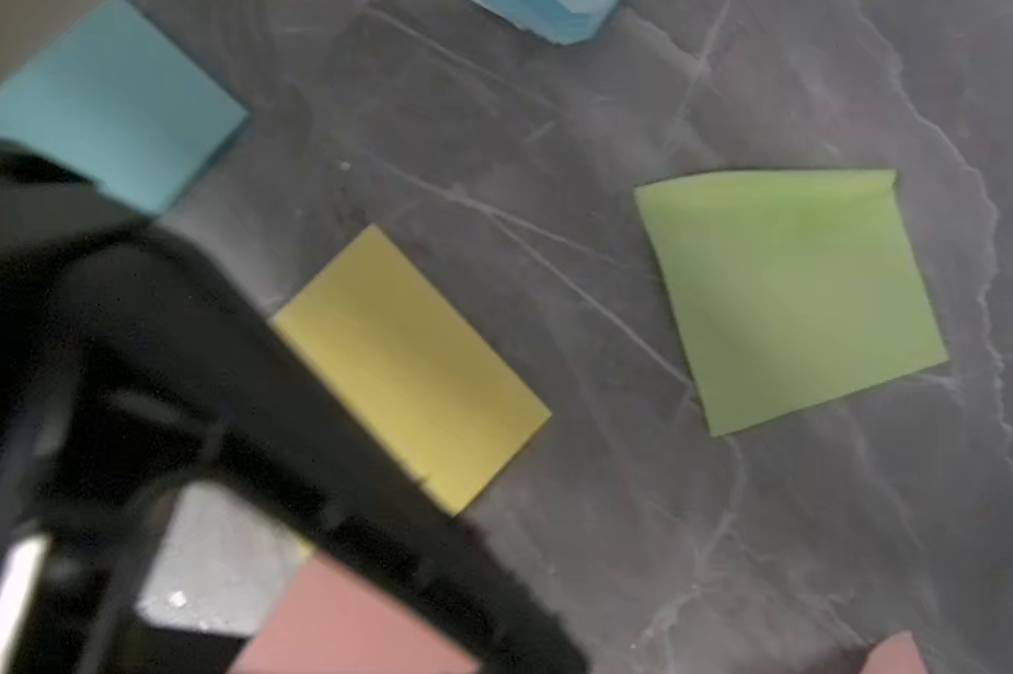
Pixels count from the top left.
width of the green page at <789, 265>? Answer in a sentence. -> I'd put it at 7.3 cm.
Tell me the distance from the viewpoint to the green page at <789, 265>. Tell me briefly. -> Roughly 21.7 cm.
